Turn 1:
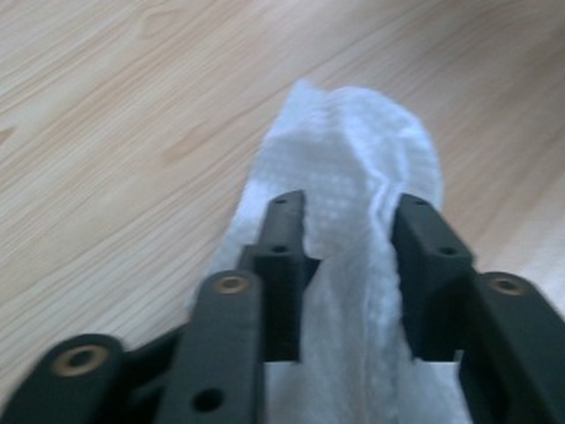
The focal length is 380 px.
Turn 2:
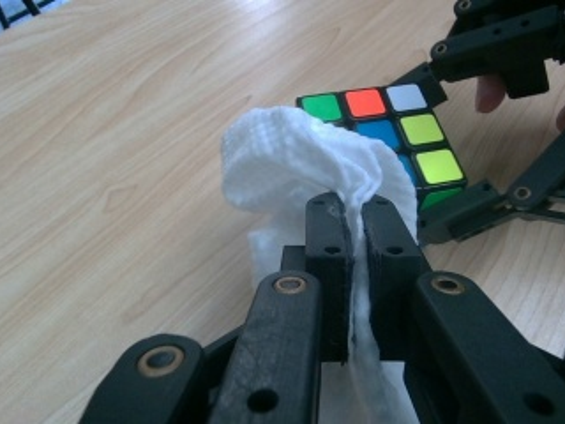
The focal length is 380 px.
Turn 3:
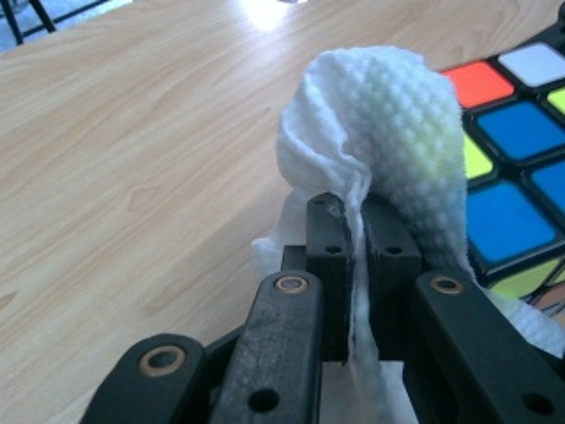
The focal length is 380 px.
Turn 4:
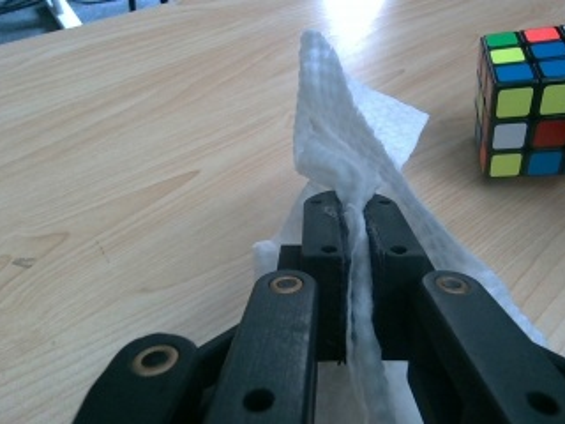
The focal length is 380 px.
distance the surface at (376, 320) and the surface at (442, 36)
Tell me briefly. Around 318 millimeters, point to point.
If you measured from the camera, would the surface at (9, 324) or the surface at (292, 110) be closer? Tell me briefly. The nearer one is the surface at (9, 324).
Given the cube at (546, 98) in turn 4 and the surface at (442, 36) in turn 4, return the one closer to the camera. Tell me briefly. The cube at (546, 98) in turn 4 is closer to the camera.
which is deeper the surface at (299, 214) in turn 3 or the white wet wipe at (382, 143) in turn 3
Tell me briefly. The surface at (299, 214) in turn 3 is the farther one.
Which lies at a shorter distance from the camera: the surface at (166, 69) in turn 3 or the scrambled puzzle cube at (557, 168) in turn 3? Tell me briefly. Pretty sure it's the scrambled puzzle cube at (557, 168) in turn 3.
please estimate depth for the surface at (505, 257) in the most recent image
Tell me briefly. About 187 millimeters.
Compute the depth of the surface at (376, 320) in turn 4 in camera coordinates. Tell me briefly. The camera is 80 millimeters from the surface at (376, 320) in turn 4.
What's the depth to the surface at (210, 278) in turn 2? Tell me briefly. Approximately 184 millimeters.
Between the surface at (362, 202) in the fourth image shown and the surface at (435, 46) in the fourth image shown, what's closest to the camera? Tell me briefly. That would be the surface at (362, 202) in the fourth image shown.
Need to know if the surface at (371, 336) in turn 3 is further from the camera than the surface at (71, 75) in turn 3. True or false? false
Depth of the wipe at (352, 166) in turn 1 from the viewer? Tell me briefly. Depth: 99 millimeters.
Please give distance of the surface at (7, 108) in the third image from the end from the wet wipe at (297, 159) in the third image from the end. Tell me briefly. 237 millimeters or so.
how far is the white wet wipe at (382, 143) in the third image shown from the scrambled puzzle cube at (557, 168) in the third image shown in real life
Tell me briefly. 40 millimeters or so.
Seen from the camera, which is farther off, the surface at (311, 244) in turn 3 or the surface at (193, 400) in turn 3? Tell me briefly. The surface at (311, 244) in turn 3 is the more distant one.
